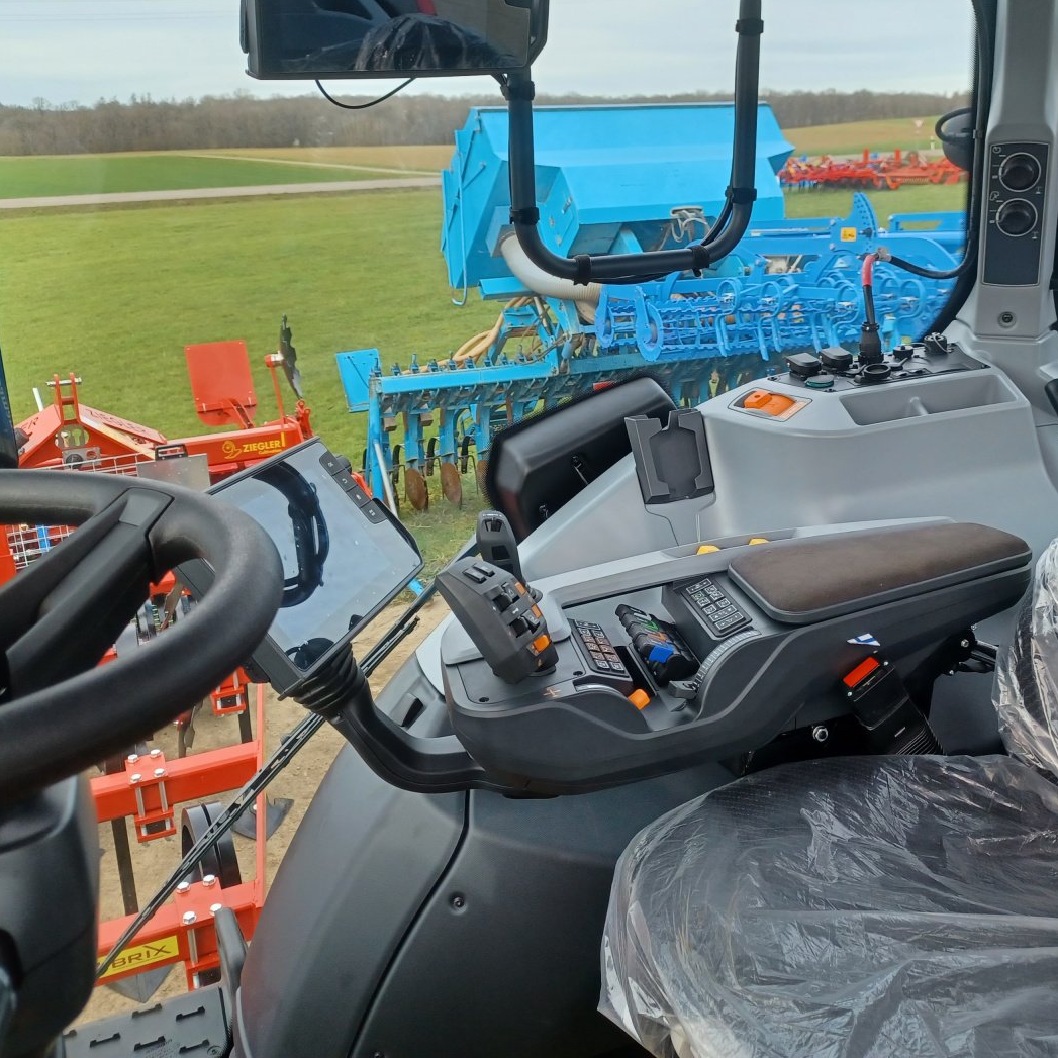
How far back from the lens is the black joystick lever located at (498, 617)? Use a full sentence.
Along the camera's viewing axis, the black joystick lever located at (498, 617) is 4.2 ft out.
How far back from the lens is the point at (566, 719)? Use a full sentence.
Along the camera's viewing axis, the point at (566, 719) is 4.2 ft out.
How far back from the lens is the point at (622, 531)? Use a full sentence.
Along the camera's viewing axis, the point at (622, 531) is 5.7 ft out.
How far back from the lens is the point at (178, 140)? Use a full sentence.
Along the camera's viewing axis, the point at (178, 140) is 7.0 ft out.
